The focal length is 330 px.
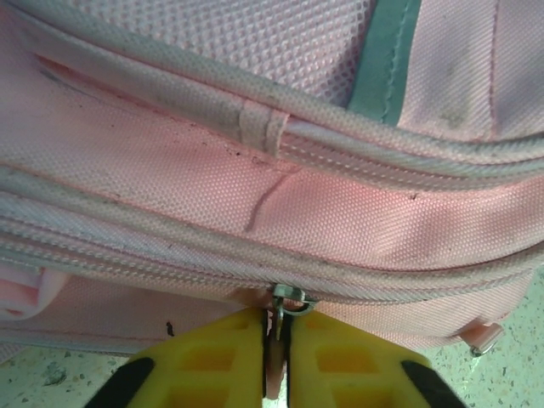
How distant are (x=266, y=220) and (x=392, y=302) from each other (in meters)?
0.039

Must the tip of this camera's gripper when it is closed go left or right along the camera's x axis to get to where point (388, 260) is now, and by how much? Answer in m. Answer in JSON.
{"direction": "right", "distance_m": 0.027}

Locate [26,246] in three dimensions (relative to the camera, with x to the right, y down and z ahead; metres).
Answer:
(-0.052, 0.009, 0.069)

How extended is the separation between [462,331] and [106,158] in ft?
0.384

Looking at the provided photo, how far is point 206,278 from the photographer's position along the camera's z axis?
7.7 centimetres

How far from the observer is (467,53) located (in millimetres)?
70

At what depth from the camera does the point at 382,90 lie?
0.065 metres

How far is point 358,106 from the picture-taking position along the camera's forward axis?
0.213 feet

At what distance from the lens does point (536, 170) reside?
0.231 ft

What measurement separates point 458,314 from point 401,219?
0.149 ft

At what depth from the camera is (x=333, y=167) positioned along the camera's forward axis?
2.69 inches

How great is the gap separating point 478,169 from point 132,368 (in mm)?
79

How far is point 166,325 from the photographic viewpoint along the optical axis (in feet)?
0.334

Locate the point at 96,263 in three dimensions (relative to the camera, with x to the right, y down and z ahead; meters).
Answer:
(-0.038, 0.013, 0.072)

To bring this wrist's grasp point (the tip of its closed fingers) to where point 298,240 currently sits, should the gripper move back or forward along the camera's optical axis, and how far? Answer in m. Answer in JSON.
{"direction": "back", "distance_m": 0.019}

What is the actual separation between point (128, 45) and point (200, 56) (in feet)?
0.041

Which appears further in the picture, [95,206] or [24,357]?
[24,357]

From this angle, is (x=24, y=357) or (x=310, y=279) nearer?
(x=310, y=279)

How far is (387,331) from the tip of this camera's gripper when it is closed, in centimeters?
3.4

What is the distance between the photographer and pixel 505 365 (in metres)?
0.208

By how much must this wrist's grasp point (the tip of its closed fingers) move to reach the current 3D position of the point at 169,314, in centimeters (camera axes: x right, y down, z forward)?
(-3.2, -0.1, 0.6)

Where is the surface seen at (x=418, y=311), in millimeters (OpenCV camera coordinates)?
(42, 31, 94)

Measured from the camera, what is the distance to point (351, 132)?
63 millimetres

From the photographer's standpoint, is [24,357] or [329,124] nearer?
[329,124]
